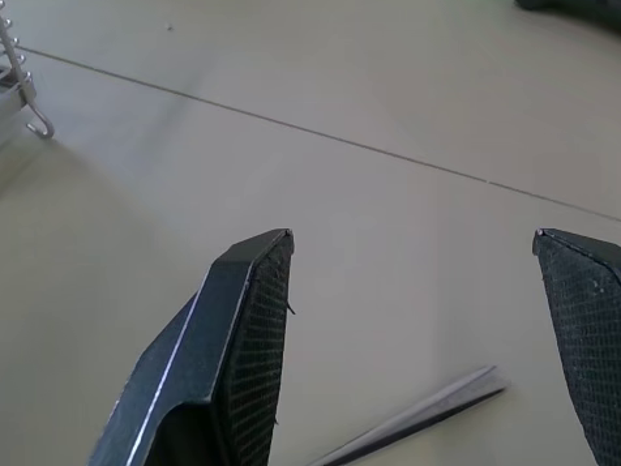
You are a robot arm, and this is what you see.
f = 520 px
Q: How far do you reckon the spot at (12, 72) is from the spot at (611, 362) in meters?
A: 0.300 m
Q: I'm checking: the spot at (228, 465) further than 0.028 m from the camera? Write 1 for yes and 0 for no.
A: 1
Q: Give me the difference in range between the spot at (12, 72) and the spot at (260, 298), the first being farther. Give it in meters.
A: 0.196 m
